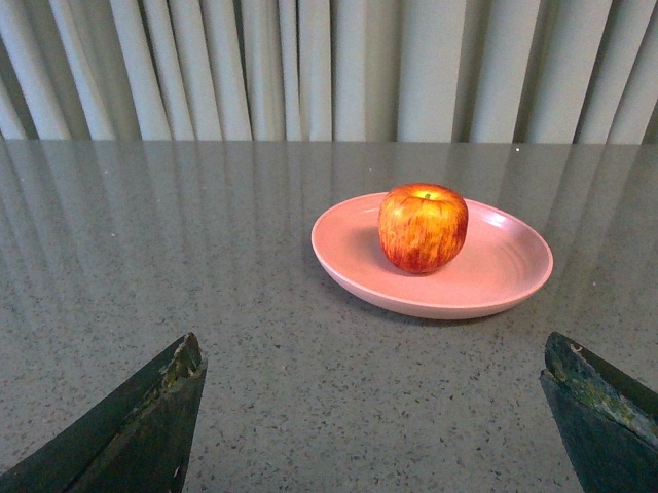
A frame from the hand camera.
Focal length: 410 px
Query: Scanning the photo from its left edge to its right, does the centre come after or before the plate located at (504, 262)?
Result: before
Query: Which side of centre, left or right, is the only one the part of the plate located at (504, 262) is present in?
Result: right
